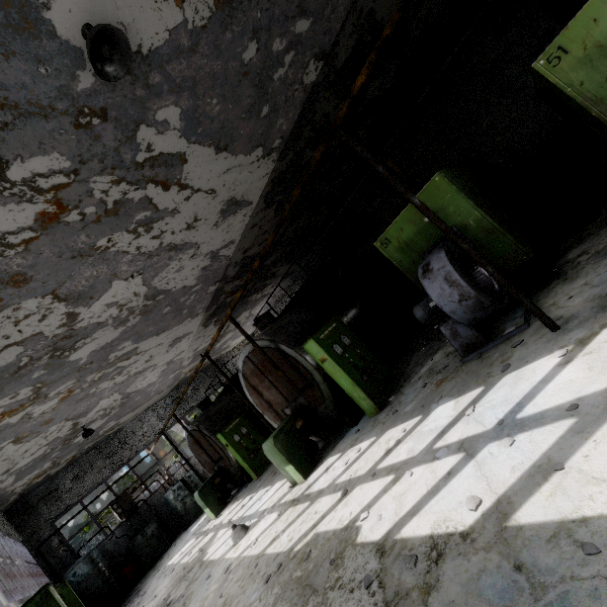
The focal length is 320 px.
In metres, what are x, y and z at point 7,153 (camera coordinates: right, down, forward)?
(-3.96, -2.01, 4.21)

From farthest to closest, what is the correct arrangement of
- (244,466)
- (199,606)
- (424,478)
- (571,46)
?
(244,466)
(199,606)
(571,46)
(424,478)

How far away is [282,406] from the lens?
9687 mm

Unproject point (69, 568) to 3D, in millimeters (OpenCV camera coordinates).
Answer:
(-10663, 12101, 14260)

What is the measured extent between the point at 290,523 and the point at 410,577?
161 inches

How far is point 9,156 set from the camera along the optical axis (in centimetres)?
425

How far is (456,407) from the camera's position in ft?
16.4

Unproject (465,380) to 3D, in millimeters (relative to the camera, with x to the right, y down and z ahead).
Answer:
(2810, 1330, 5519)

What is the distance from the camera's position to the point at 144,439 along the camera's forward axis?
64.1 feet

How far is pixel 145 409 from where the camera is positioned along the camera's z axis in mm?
20428

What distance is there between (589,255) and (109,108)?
830cm

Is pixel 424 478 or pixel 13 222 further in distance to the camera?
pixel 13 222

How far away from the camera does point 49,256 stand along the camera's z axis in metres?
5.95

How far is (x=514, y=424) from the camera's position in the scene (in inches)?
144

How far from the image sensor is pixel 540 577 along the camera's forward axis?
2198 mm

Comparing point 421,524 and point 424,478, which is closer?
point 421,524

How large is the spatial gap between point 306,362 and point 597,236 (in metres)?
6.55

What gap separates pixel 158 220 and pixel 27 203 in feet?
9.07

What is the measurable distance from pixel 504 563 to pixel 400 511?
5.44 feet

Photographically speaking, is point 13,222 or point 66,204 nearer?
point 13,222

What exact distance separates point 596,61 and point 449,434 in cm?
575

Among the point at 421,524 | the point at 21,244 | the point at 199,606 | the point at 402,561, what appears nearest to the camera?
the point at 402,561

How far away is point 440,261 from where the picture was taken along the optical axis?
5.73 metres
